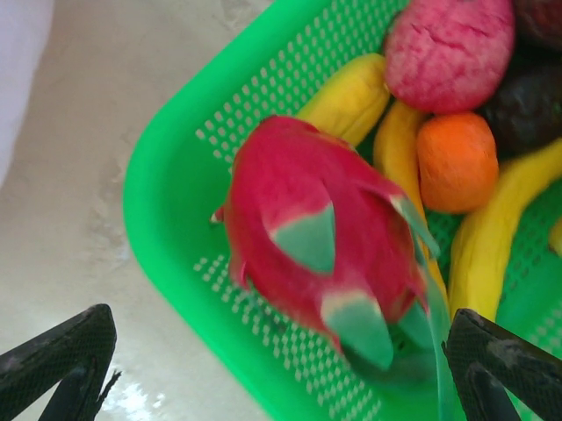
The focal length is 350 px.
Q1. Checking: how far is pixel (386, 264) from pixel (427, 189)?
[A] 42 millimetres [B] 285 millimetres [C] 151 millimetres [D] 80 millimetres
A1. [D]

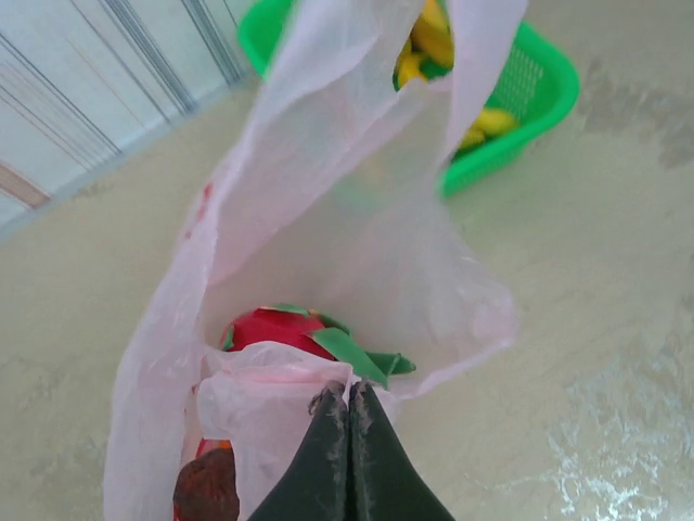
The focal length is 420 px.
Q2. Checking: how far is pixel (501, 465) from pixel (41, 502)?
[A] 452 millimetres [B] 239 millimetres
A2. [A]

